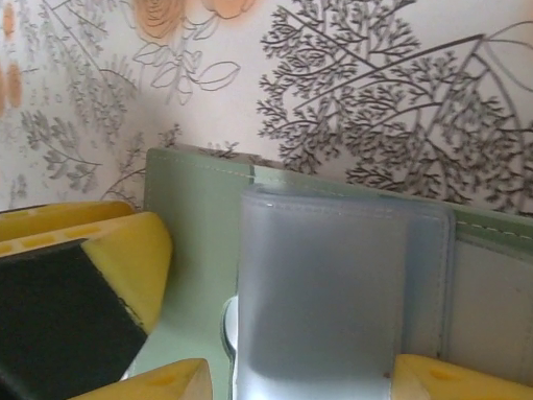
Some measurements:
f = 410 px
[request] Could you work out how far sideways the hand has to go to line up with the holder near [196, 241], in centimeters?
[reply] 3.7 left
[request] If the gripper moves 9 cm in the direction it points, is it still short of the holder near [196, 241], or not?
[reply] no
